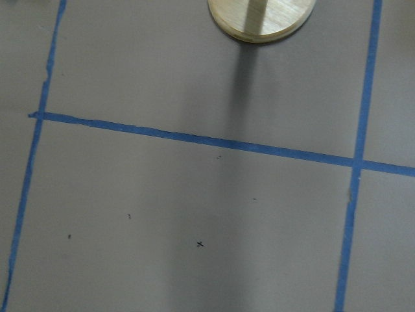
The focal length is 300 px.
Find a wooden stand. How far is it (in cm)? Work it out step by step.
Position in the image: (261, 18)
Edge pixels: (215, 21), (305, 21)
Span in the image = 305 - 215 = 90 px
True span ≈ 10.7 cm
Distance from the camera = focal length · true span / span in the image = 300 · 10.7 / 90 = 35.7 cm
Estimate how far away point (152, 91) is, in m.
0.381
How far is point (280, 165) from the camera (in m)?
0.356
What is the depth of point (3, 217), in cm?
39.1
